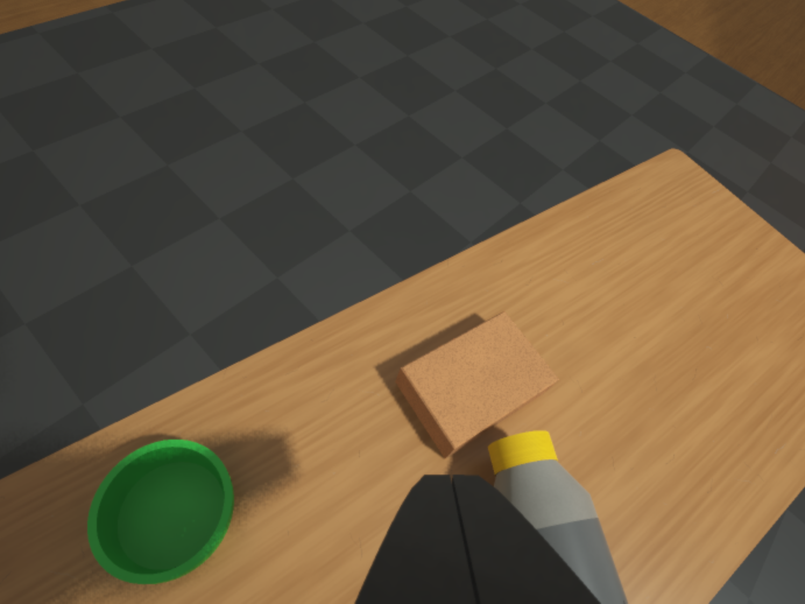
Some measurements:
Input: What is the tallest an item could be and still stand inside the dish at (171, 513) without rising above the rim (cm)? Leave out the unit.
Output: 1.7
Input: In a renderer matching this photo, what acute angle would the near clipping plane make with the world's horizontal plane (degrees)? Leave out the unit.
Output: 32
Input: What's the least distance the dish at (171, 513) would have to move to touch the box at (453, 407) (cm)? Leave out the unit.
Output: 9.3
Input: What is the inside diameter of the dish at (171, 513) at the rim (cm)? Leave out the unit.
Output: 4.8
